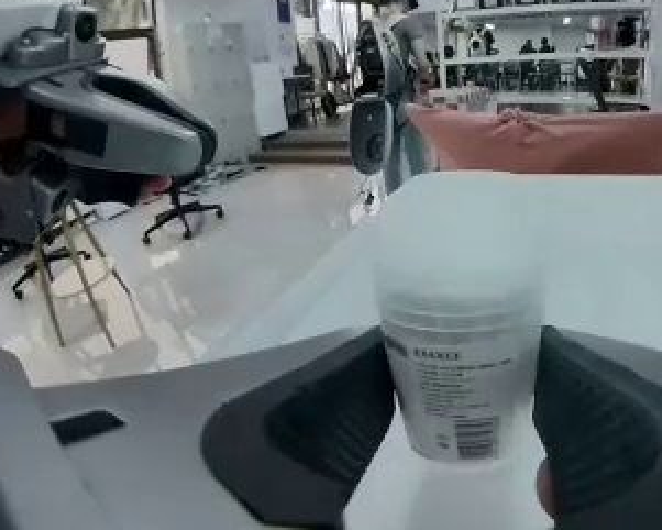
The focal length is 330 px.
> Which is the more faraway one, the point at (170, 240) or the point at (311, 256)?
The point at (170, 240).
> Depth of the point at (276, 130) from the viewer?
4.94 m.
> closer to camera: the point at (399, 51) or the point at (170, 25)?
The point at (399, 51).
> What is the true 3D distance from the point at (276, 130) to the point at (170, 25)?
2.04 m.
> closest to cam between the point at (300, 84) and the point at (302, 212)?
The point at (302, 212).
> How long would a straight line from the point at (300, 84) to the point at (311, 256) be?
4.22 m.
